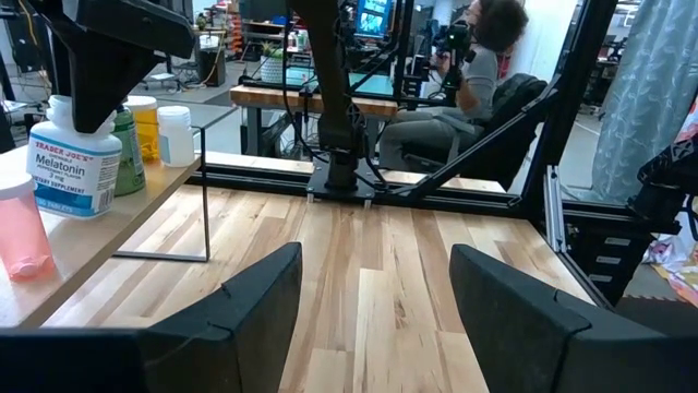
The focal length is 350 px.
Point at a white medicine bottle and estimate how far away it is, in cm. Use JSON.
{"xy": [73, 158], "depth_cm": 24.8}
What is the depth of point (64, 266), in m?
0.233
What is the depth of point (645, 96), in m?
2.361
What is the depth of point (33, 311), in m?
0.199
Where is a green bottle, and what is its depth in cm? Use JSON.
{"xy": [132, 174], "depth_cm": 31.5}
